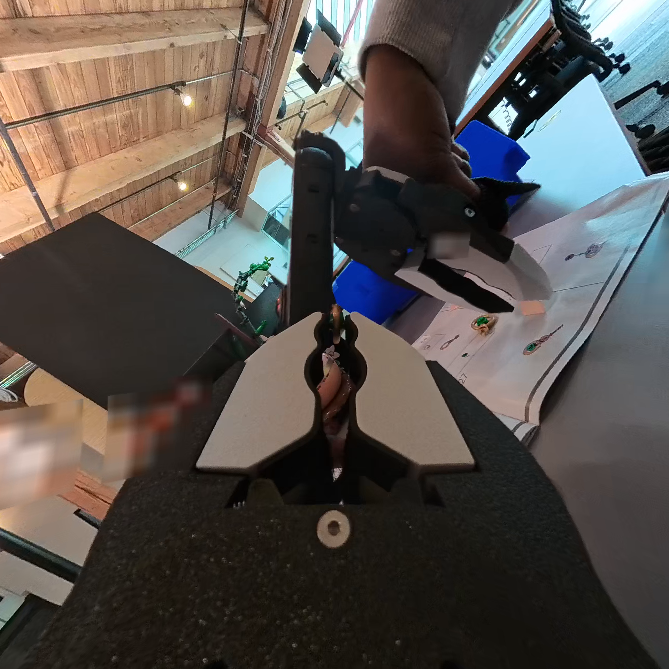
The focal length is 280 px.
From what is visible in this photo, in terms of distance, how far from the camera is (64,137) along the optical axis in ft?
8.72

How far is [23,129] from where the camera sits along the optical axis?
235.2 centimetres

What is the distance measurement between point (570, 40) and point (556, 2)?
0.627 feet

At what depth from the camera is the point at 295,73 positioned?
4699 mm

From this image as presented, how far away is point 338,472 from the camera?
154 mm

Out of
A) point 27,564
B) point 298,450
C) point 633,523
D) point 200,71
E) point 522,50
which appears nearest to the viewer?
point 298,450

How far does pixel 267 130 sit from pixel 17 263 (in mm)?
4968

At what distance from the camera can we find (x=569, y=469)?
12.1 cm

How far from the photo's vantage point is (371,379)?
0.286 feet

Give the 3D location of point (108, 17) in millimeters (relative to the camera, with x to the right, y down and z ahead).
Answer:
(-1843, -2585, 2289)

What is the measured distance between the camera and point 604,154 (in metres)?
0.27

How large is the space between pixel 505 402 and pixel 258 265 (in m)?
0.38

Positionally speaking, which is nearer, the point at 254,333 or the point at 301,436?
the point at 301,436

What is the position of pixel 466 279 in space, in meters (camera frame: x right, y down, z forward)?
(0.099, -0.041, 0.212)

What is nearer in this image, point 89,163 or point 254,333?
point 254,333

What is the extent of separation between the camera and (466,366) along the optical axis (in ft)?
0.72

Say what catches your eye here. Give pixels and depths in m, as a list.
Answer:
- table (615,416): 0.120 m
- small lego assembly (337,322): 0.134 m

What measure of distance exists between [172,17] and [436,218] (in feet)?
13.64
